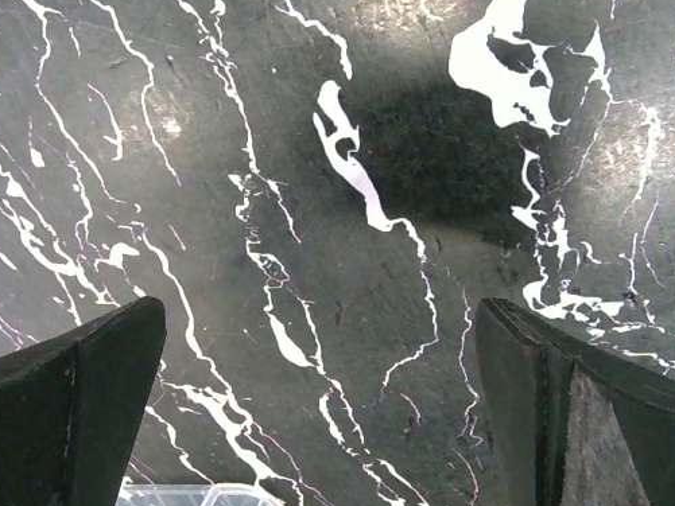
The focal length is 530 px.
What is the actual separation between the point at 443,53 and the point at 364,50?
0.02 m

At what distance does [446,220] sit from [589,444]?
0.324ft

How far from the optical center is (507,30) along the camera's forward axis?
0.14 metres

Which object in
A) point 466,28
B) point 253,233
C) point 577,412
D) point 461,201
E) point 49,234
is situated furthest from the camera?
point 49,234

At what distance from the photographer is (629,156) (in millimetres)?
149

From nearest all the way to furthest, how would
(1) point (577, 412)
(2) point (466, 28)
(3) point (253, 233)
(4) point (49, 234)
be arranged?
(1) point (577, 412)
(2) point (466, 28)
(3) point (253, 233)
(4) point (49, 234)

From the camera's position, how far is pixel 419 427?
8.61 inches

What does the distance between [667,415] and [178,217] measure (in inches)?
6.81

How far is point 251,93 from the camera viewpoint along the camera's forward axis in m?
0.17

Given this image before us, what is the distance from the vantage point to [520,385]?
11.3 centimetres

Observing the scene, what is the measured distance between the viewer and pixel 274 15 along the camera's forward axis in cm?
15.7

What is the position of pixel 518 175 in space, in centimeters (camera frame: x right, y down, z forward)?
(5.5, -2.4, 16.0)

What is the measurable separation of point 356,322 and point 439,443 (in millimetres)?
66

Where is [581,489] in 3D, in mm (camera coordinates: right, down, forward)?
(40, 39, 86)

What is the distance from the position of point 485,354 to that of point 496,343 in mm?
11

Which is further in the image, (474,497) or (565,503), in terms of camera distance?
(474,497)

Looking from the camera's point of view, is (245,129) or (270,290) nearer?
(245,129)

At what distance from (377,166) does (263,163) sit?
0.130 feet

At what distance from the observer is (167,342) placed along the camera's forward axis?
0.23 metres

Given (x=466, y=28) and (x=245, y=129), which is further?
(x=245, y=129)

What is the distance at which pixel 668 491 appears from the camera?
0.06 meters

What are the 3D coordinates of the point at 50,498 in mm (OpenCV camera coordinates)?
(-49, 42, 90)

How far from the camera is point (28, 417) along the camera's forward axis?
0.08 metres
